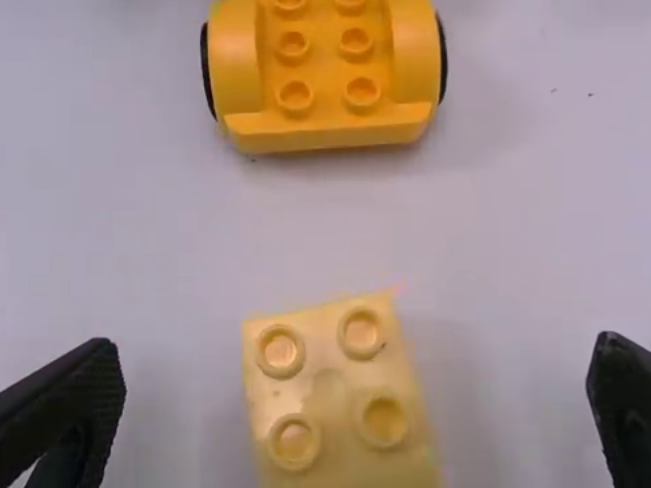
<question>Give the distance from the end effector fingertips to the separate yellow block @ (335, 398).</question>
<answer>About 0.7 centimetres</answer>
